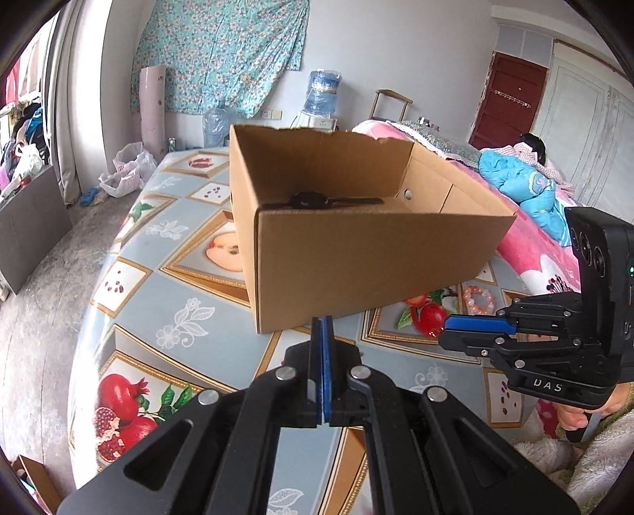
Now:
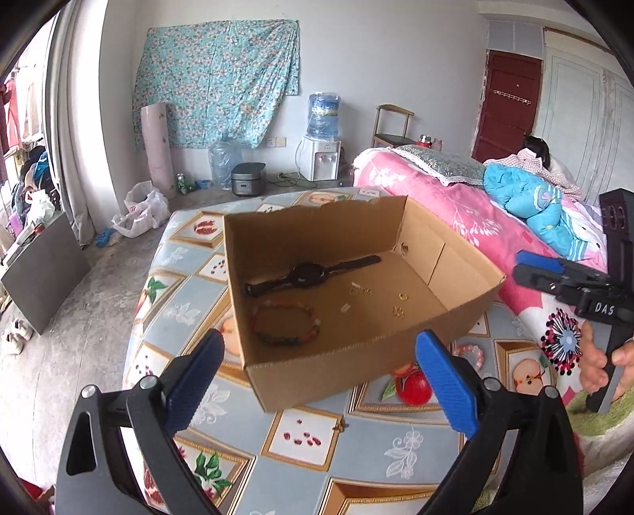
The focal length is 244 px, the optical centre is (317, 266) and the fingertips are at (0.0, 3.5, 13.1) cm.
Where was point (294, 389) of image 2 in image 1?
[301, 291]
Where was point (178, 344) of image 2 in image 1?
[160, 256]
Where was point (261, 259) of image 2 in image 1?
[263, 180]
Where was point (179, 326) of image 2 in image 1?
[163, 240]
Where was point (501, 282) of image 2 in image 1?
[513, 213]
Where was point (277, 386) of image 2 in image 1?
[283, 276]
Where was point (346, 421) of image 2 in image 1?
[359, 349]
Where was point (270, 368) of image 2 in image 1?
[286, 217]
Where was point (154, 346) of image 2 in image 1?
[131, 261]
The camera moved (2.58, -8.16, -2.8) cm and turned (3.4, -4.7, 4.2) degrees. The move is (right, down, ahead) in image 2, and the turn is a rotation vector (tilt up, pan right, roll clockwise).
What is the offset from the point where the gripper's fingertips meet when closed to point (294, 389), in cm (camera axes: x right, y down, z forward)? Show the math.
Match in image 1: (301, 291)
Lens distortion: too large to triangulate
Depth ~ 18.2 cm
Right of the camera ~ -1.9 cm
Down from the camera ~ 10.0 cm
Offset = (right, down, depth) - fingertips = (-1.9, 10.0, 18.2) - (0.0, 3.5, 13.1) = (-1.9, 6.5, 5.1) cm
Is that point where the fingertips would close? no
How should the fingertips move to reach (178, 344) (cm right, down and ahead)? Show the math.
Match in image 1: (160, 256)
Lens distortion: too large to triangulate
Depth ~ 26.1 cm
Right of the camera ~ -17.5 cm
Down from the camera ~ 9.7 cm
Offset = (right, down, depth) - fingertips = (-17.5, 9.7, 26.1) - (0.0, 3.5, 13.1) = (-17.5, 6.2, 13.0) cm
Is that point where the fingertips would close? no
